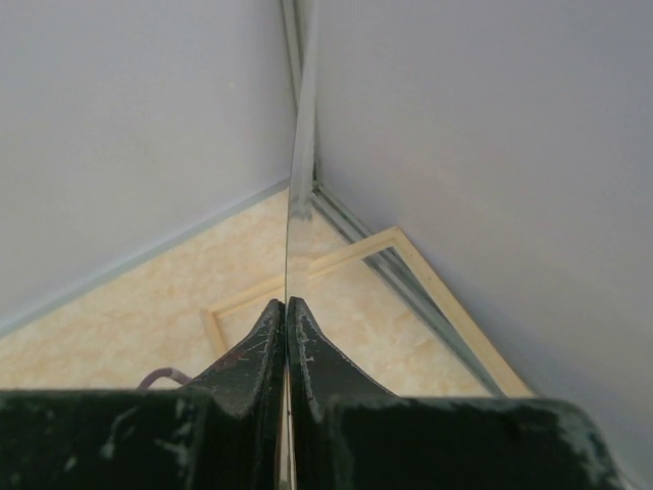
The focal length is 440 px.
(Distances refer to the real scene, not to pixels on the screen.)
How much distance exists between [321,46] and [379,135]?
6.00 inches

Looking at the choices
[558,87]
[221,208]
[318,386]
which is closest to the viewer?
[318,386]

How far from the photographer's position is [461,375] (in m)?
0.582

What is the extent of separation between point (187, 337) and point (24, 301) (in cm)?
28.5

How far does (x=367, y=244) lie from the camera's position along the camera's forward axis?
718mm

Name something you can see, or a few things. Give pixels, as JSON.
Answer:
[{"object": "thin clear pane", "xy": [299, 231]}]

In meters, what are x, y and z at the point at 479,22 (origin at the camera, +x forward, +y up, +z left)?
(0.399, 0.197, -0.135)

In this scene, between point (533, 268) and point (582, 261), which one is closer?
point (582, 261)

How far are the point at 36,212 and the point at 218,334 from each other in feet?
1.031

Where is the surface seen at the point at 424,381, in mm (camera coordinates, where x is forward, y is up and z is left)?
(579, -177, -127)

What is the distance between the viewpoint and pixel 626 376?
460 mm

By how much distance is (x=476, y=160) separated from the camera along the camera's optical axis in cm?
48.7

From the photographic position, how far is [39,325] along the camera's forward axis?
0.668 m

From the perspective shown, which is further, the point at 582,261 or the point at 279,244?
the point at 279,244

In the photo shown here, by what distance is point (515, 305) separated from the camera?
55.2 cm

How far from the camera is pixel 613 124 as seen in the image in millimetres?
348

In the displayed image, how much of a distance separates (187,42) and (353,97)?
0.786 ft

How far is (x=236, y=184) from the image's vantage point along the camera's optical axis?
78.8 cm
